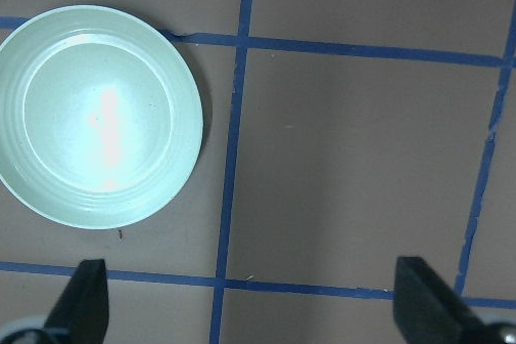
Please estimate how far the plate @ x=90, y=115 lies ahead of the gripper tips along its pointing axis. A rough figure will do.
29 cm ahead.

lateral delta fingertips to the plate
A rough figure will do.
13 cm left to line up with the plate.

